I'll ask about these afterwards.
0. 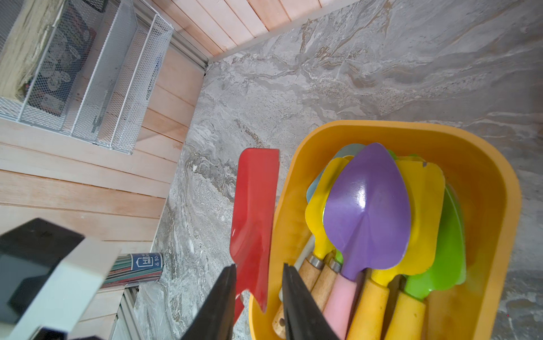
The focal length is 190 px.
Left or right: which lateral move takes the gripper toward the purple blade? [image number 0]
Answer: Right.
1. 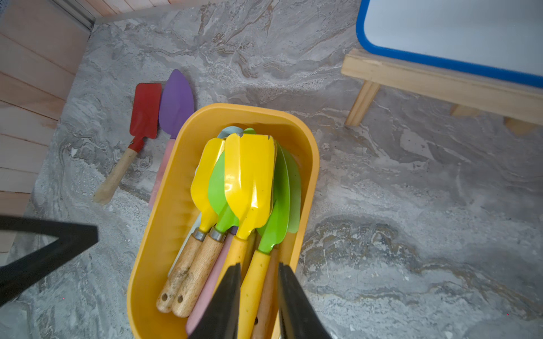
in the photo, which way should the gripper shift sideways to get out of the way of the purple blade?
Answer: Right.
